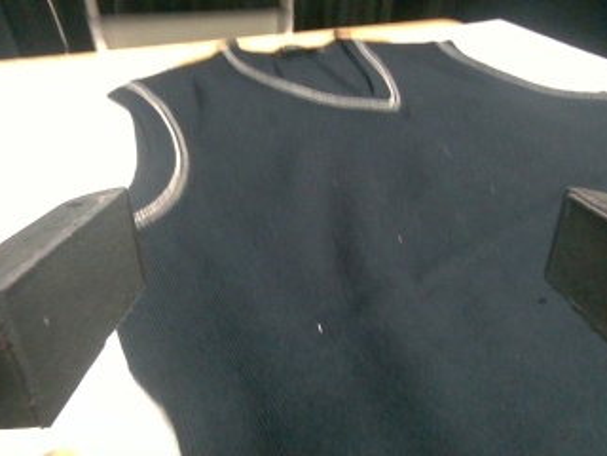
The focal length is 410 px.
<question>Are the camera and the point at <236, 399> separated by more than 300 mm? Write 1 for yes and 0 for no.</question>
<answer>0</answer>
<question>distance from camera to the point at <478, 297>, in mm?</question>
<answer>186 mm</answer>
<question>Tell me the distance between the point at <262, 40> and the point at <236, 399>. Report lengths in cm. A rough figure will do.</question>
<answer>46 cm</answer>
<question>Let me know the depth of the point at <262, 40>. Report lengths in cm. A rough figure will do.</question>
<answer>50 cm</answer>
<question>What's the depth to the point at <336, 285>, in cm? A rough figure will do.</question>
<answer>19 cm</answer>
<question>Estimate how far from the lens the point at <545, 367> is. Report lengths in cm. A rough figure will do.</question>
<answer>16 cm</answer>
